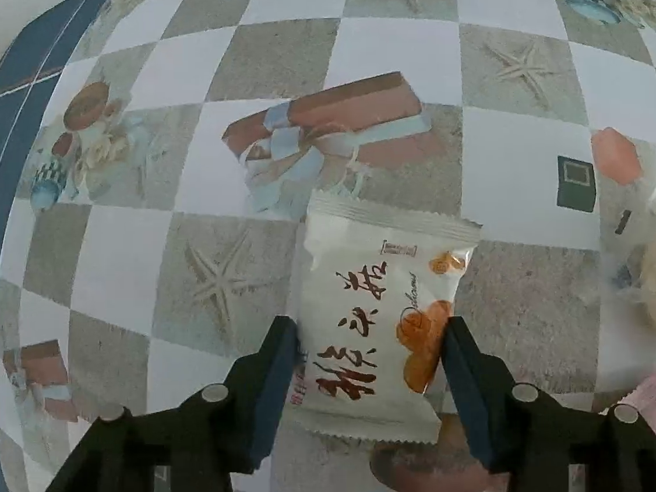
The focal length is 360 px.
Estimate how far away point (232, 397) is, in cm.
7.5
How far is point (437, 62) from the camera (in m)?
0.16
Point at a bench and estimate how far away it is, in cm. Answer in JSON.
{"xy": [309, 44], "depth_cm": 17.3}
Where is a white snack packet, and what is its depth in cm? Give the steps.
Pixel: (379, 317)
Edge pixels: (300, 308), (441, 334)
Span in the image = √((441 − 300)² + (334 − 308)²) = 143 px
Physical span ≈ 4.9 cm
Distance = focal length × physical span ÷ span in the image = 360 × 4.9 ÷ 143 = 12.3 cm
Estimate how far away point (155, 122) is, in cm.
17.1
